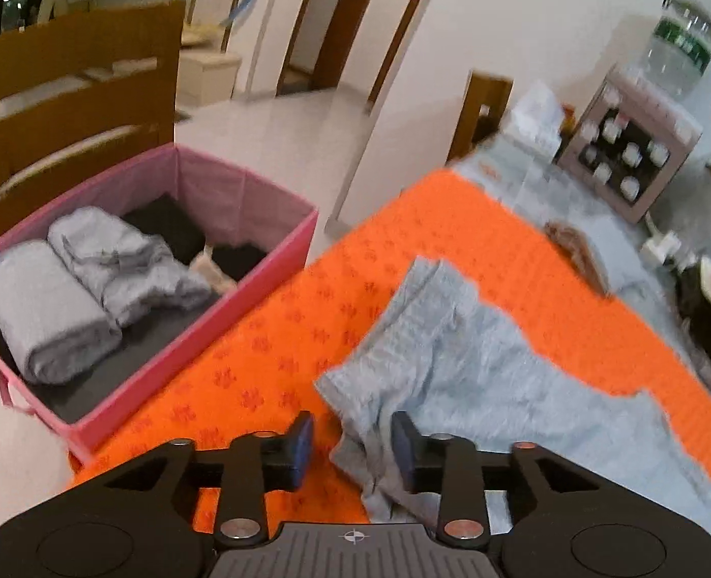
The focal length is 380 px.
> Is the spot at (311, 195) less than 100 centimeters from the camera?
No
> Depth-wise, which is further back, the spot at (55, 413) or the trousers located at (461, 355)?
spot at (55, 413)
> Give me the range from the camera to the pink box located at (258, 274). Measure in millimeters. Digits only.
379
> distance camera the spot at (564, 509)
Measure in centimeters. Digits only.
5.7
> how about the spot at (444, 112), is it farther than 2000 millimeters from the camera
No
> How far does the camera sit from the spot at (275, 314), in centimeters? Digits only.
21.8
